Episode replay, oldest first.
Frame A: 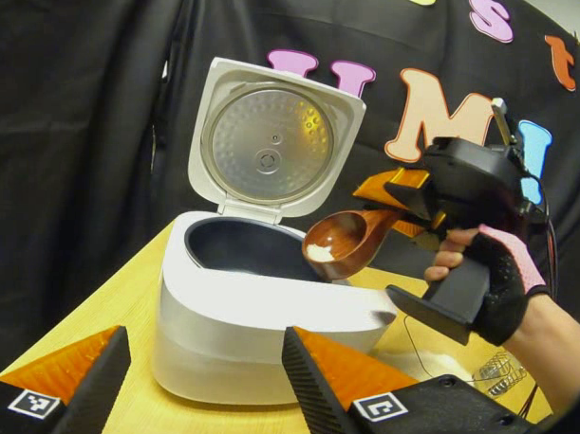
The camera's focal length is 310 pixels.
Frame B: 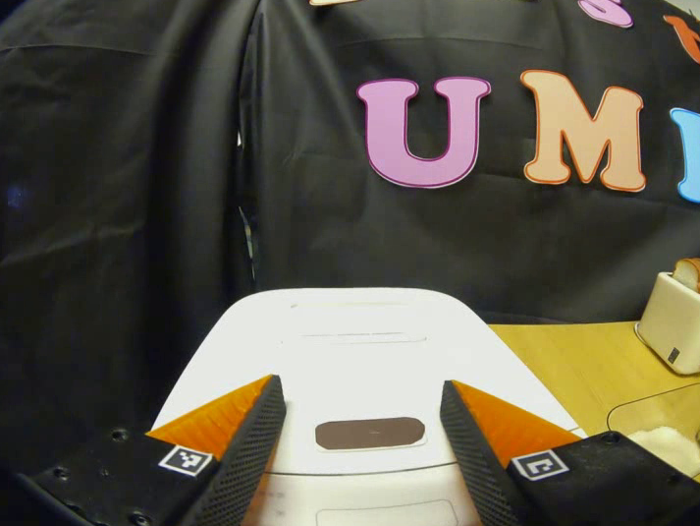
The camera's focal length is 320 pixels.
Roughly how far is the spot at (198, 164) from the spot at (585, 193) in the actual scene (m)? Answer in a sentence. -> It's about 0.862 m.
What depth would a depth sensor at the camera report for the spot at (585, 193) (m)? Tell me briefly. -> About 0.559 m from the camera.
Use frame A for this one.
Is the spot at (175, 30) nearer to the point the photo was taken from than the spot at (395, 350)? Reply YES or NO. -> NO
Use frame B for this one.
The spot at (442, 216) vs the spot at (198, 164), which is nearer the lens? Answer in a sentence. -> The spot at (198, 164) is closer.
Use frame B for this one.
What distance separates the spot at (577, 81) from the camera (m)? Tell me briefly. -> Roughly 0.485 m from the viewpoint.
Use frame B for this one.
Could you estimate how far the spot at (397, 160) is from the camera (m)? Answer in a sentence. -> Its depth is about 0.673 m.
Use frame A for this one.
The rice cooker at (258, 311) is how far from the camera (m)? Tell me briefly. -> Somewhere near 0.213 m.
